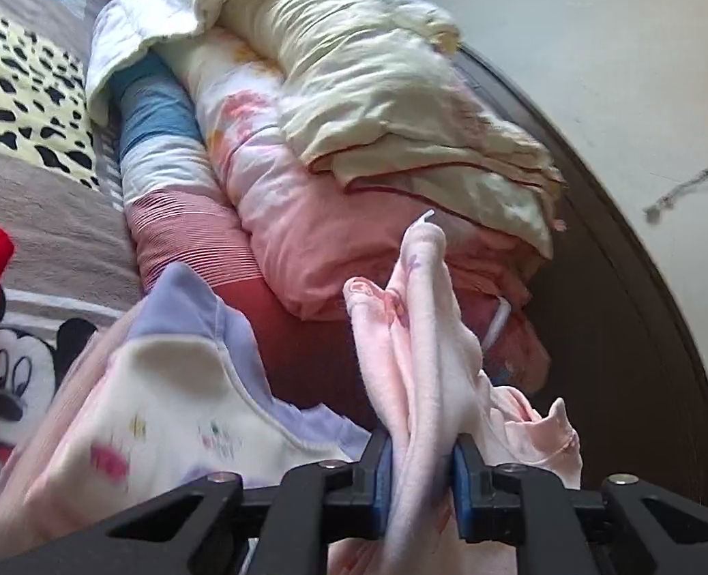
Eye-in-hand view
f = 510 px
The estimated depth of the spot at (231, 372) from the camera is 31.2 centimetres.
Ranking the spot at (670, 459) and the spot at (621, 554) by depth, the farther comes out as the spot at (670, 459).
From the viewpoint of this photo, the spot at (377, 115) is 47.0 centimetres away.
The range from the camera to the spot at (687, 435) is 72.8 centimetres.
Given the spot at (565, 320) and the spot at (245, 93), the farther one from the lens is the spot at (565, 320).
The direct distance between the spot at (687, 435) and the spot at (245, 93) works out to 87.8 centimetres.
